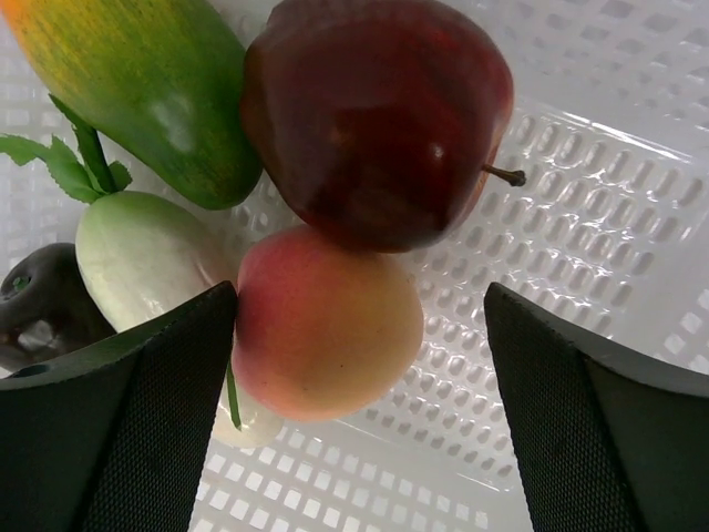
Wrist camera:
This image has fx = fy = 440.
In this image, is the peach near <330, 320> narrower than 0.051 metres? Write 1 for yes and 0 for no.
0
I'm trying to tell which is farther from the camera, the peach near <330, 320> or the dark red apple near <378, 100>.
The peach.
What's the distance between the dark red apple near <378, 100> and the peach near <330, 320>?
65 millimetres.
